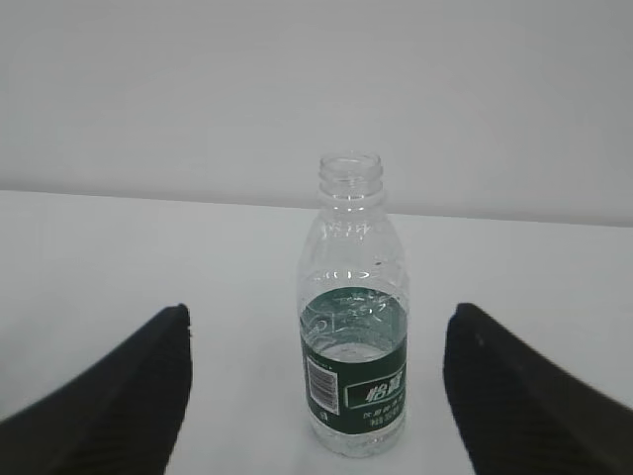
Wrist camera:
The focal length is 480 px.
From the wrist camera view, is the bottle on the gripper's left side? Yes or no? no
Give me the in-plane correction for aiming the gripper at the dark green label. 0.024m right; 0.119m down
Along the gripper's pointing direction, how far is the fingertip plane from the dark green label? about 0.094m
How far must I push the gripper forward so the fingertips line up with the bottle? about 0.103m
